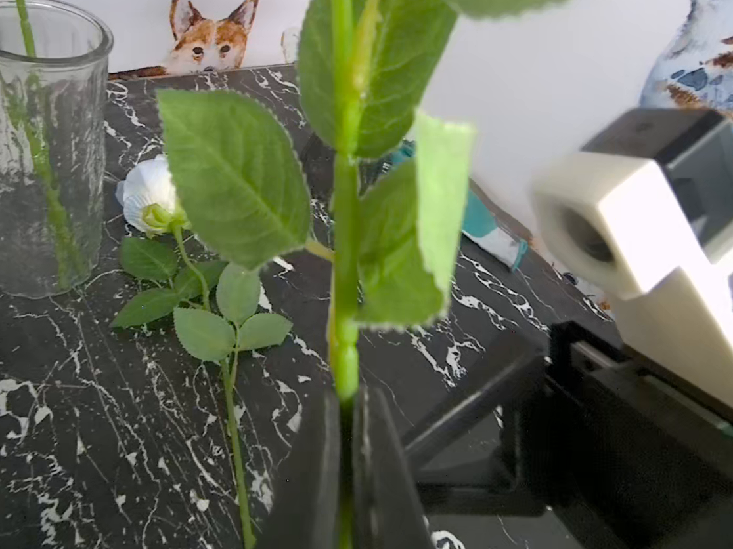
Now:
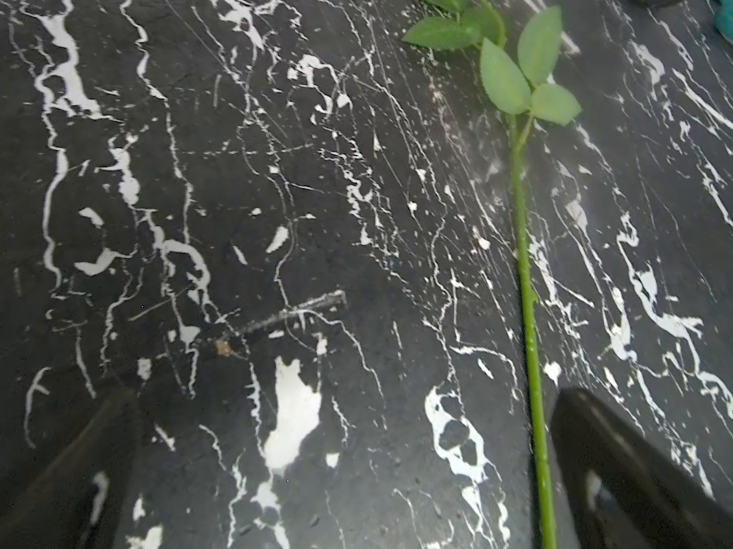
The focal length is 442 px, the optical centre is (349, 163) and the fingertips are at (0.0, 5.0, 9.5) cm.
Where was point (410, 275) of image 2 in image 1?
out of view
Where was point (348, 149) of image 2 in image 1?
[45, 468]
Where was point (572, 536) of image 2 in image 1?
out of view
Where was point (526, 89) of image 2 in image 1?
[230, 330]
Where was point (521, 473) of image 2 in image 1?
out of view
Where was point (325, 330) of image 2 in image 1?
out of view
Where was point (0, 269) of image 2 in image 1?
out of view
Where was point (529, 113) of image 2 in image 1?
[234, 351]
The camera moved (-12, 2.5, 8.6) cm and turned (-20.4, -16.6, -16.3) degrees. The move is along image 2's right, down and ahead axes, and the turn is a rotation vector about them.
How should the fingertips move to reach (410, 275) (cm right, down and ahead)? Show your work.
In image 1: out of view, so can't triangulate
Depth ≈ 24.0 cm
Right of the camera ≈ 3.3 cm
Down from the camera ≈ 5.7 cm
From the fingertips = (right, down, depth) - fingertips = (3.3, 5.7, 24.0) - (0.0, 5.0, 9.5) = (3.3, 0.7, 14.5) cm
Is that point where the fingertips would close? no
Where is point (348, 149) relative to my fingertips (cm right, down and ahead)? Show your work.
In image 1: (45, 468)
Lens distortion: small
With the camera's turn undone = (45, 468) rotated by (20.4, 16.6, 16.3) degrees = (195, 197)
Shift in x = 195 - 348 = -153 px
Pixels from centre = 195 - 349 = -154 px
Depth = (focal length · move right - pixels from centre · move ahead) / shift = (442 · (-12) - (-154) · 8.6) / (-153) = (-5304 - (-1324.4)) / (-153) = -3979.6 / (-153) = 26.0 cm
Right of the camera = (x - centre x) · depth / focal length = (348 - 349) · 26.0 / 442 = -0.1 cm
Down from the camera = (y - centre y) · depth / focal length = (149 - 163) · 26.0 / 442 = -0.8 cm
From the fingertips = (right, down, depth) - fingertips = (-0.1, -0.8, 26.0) - (0.0, 5.0, 9.5) = (-0.1, -5.8, 16.5) cm
Is that point where the fingertips would close? no
